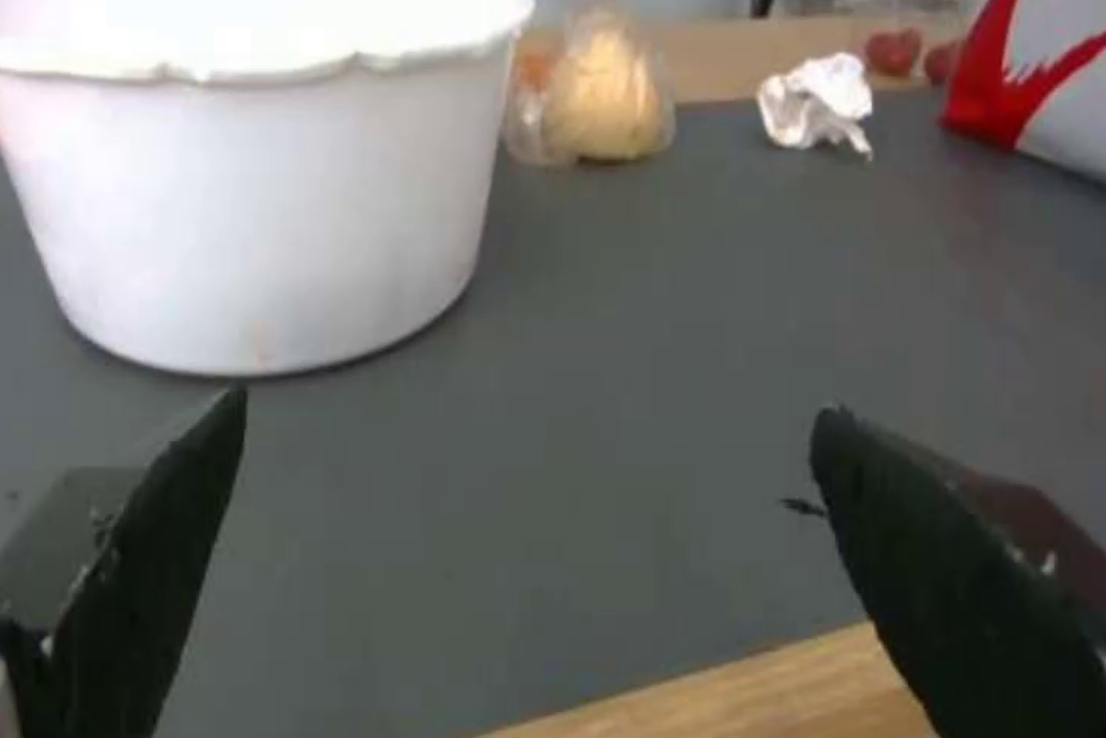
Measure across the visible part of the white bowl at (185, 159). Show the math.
Real size ≈ 17.4 cm
Endpoints: (6, 164), (495, 152)
Apparent size = √((495 − 6)² + (164 − 152)²) = 489 px
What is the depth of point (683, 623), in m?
0.205
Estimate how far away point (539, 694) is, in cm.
18.6
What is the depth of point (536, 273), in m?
0.349
